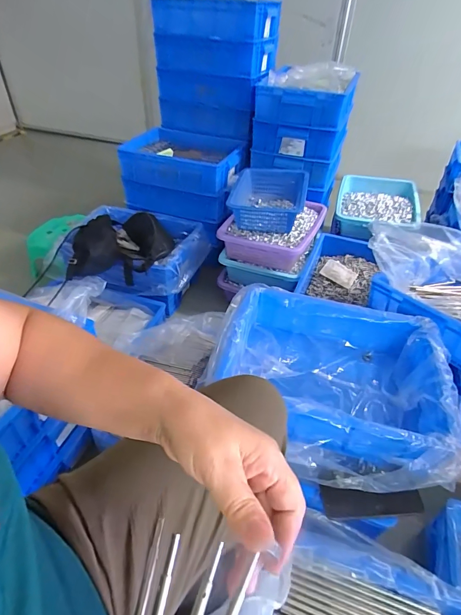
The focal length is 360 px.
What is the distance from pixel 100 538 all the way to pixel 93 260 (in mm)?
866

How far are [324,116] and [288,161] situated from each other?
0.205 meters

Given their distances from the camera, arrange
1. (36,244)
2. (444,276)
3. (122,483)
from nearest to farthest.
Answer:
(122,483)
(444,276)
(36,244)

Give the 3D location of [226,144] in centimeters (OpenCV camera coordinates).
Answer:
(-1.8, -66.6, 146.2)

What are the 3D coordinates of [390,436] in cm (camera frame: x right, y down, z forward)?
(25.7, 20.8, 57.7)

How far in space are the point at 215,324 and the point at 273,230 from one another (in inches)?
14.00

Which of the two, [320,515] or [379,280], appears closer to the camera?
[320,515]

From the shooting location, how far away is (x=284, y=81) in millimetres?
1321

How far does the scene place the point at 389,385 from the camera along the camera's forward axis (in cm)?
77.0

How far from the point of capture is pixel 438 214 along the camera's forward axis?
53.78 inches

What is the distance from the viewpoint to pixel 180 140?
1554mm

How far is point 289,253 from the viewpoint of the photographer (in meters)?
1.089

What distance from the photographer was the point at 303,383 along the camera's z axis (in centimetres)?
76.4

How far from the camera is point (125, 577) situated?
347mm

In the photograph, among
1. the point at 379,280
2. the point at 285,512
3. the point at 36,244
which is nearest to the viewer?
the point at 285,512

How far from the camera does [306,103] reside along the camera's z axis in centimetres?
114.9

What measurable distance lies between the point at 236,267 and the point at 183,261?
18.0 cm

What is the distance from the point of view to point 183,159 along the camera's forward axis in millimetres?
1283

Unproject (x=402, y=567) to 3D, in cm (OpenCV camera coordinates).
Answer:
(26.0, 39.4, 54.1)

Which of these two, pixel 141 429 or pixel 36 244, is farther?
pixel 36 244

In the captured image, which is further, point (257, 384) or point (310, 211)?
point (310, 211)

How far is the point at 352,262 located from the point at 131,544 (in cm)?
109.3
